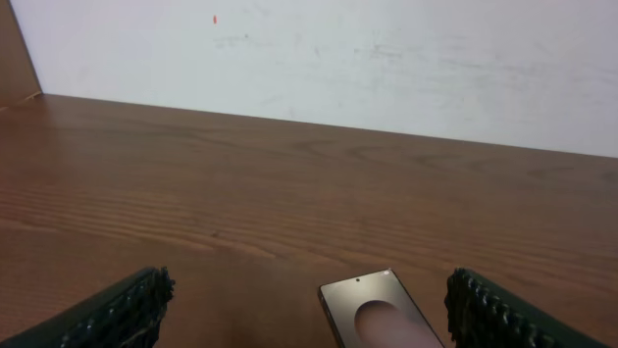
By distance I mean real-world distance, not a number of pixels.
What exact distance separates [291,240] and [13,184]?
1.097 feet

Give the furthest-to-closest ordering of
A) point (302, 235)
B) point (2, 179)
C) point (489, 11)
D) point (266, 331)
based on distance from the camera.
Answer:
point (489, 11) → point (2, 179) → point (302, 235) → point (266, 331)

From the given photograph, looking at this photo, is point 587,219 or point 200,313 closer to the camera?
point 200,313

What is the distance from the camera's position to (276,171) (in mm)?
452

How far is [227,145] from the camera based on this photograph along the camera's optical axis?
19.82 inches

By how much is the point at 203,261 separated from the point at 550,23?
0.620 metres

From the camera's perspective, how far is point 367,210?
0.396 metres

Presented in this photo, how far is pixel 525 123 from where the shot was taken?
593 mm

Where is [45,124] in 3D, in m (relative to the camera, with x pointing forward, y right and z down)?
(0.504, -0.420, -0.080)

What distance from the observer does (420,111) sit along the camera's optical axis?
1.934 feet

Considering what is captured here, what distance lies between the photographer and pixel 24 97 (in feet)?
1.866

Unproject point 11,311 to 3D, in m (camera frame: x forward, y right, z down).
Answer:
(0.244, -0.229, 0.106)

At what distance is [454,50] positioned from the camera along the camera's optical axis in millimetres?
532

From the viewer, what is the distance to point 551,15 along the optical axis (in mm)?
499

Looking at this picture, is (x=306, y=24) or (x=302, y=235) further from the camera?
(x=306, y=24)

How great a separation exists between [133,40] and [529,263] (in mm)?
665

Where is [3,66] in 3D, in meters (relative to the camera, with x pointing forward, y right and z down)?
(0.530, -0.511, -0.181)

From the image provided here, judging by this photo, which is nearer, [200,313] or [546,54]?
[200,313]

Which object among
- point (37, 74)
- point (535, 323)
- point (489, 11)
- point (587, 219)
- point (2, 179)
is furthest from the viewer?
point (37, 74)

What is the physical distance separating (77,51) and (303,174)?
1.544ft

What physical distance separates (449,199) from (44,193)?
501 mm

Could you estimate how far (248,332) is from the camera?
0.248 m

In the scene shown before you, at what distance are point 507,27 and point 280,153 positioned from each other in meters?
0.421
